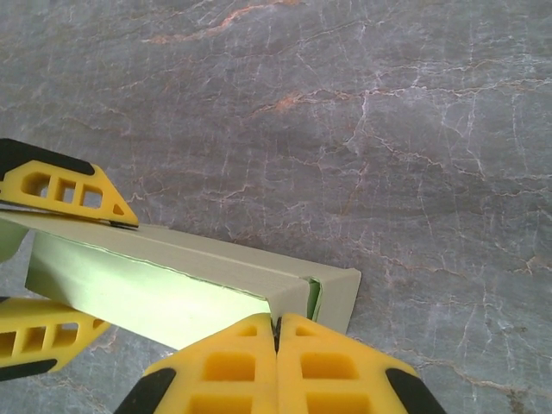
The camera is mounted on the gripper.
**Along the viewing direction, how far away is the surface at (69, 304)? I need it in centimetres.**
15.4

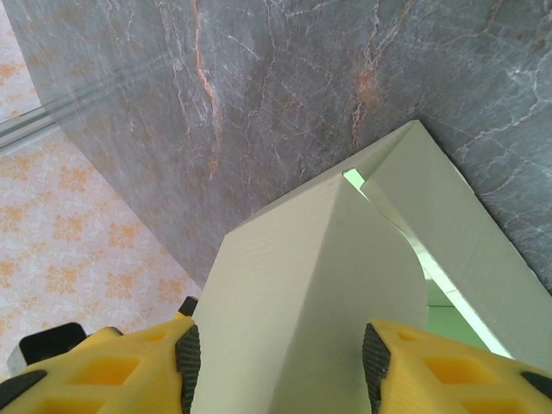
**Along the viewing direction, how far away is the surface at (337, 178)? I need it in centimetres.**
11.4

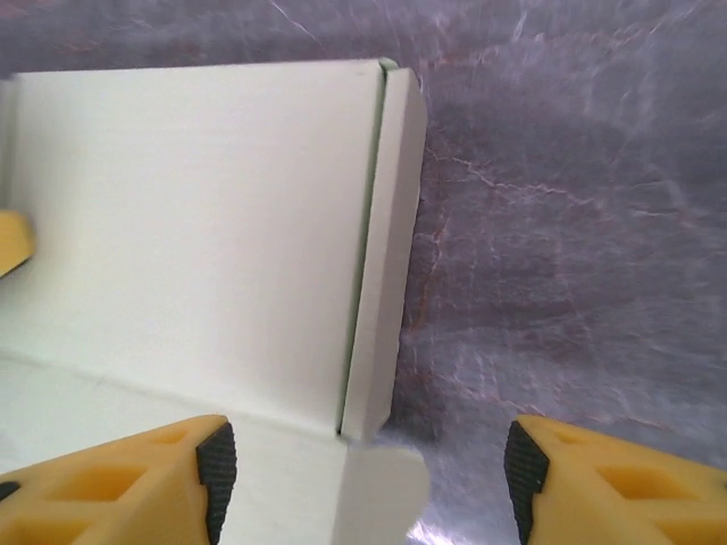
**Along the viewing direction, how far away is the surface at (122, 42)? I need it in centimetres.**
19.9

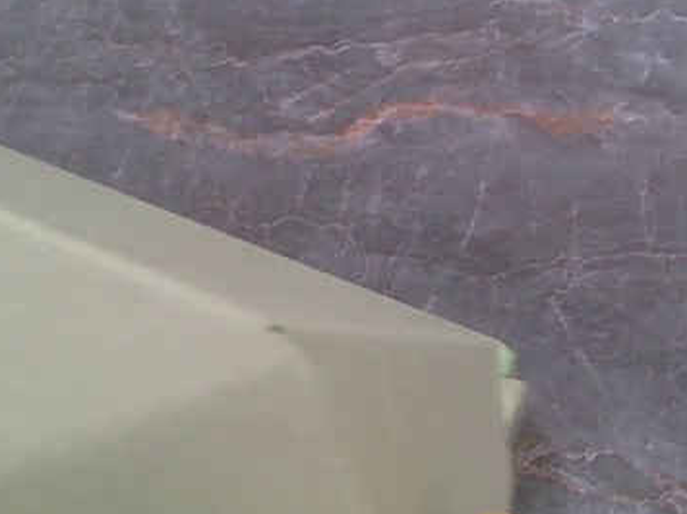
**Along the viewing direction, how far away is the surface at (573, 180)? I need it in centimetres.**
20.6

